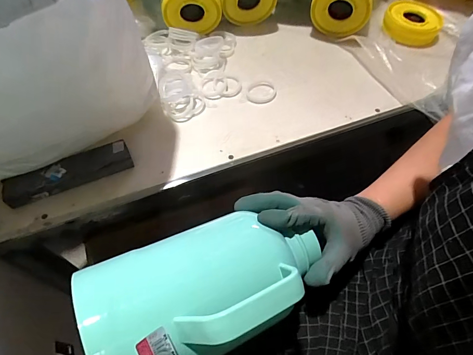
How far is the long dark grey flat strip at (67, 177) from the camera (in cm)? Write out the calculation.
Edge pixels: (1, 196), (129, 152)
Real span ≈ 23.0 cm
Span in pixels = √((129 - 1)² + (196 - 152)²) = 135 px
Focal length ≈ 320 px
Depth = focal length · real span / span in pixels = 320 · 23.0 / 135 = 54.5 cm
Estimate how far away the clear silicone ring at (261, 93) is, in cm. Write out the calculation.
Edge pixels: (246, 93), (276, 93)
Real span ≈ 6.4 cm
Span in pixels = 276 - 246 = 30 px
Depth = focal length · real span / span in pixels = 320 · 6.4 / 30 = 68.3 cm
